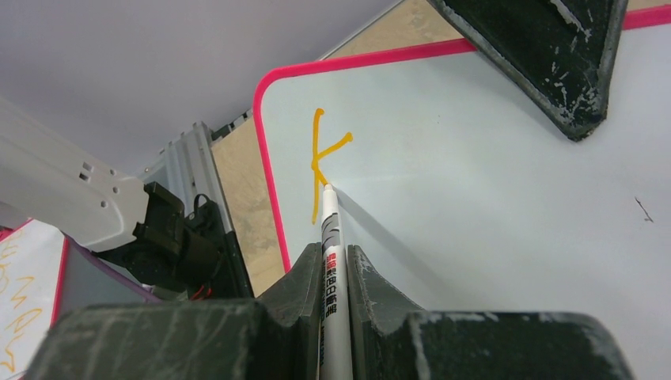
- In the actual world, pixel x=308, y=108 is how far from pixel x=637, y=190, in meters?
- 0.138 m
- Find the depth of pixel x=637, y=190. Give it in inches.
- Its depth is about 4.8 in.
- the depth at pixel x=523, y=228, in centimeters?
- Depth: 14.2 cm.
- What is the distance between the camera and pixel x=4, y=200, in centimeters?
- Roughly 25.3 cm.
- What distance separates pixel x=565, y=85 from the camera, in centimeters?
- Maybe 11.5 cm.
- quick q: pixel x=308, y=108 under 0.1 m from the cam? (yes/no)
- no
